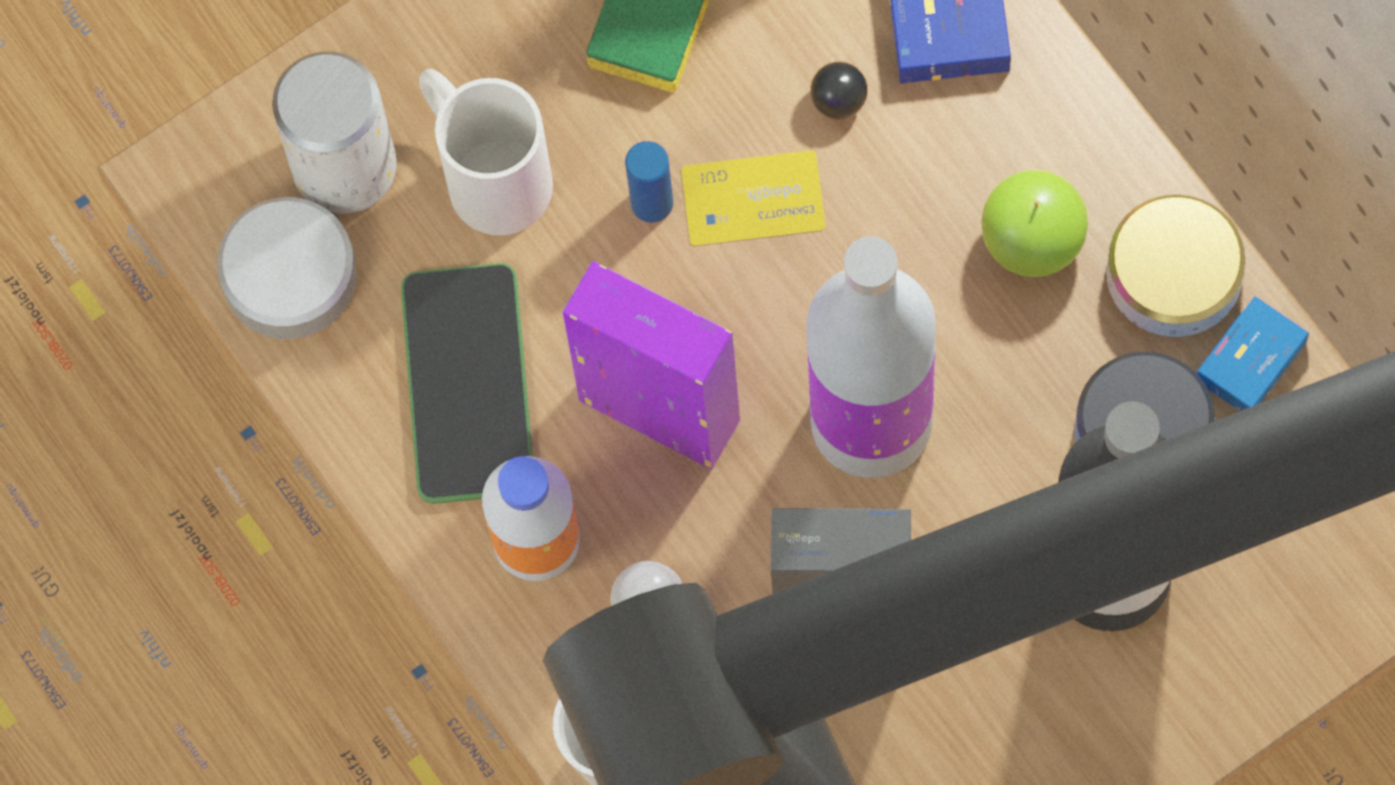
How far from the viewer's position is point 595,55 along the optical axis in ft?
10.65

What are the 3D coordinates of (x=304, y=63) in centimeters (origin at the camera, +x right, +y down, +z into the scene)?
(-24.1, -20.2, 314.8)

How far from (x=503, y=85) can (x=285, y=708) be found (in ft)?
2.85

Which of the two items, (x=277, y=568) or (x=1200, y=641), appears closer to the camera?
(x=1200, y=641)

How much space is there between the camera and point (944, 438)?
3189 mm

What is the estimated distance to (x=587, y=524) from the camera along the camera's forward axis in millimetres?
3180

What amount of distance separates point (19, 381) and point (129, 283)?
0.11m

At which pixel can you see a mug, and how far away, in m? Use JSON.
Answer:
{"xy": [490, 151], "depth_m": 3.252}

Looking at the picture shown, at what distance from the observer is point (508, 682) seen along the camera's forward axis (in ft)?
10.34

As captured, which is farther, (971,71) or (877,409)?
(971,71)

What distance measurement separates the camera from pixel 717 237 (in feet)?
10.61

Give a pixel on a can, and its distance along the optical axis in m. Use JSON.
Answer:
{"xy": [1176, 265], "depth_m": 3.181}

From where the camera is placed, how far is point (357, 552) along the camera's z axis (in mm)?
3922

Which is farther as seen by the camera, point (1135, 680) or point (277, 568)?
point (277, 568)

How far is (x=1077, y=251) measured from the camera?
3186mm

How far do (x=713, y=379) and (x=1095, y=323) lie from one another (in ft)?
0.95

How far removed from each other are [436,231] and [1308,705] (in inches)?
24.47

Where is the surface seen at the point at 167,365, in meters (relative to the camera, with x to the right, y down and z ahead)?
(-0.410, -0.021, 3.973)

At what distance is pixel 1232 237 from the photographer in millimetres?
3185
